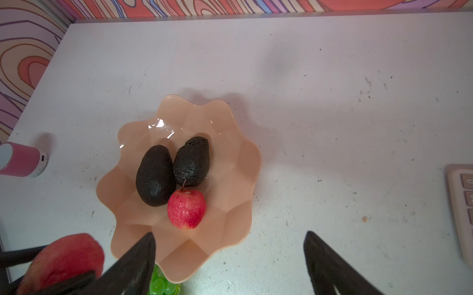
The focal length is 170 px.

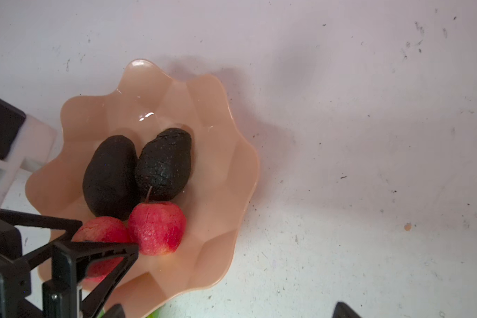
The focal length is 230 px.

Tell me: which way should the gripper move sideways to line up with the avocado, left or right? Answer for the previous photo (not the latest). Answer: left
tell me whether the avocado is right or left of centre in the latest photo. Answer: left
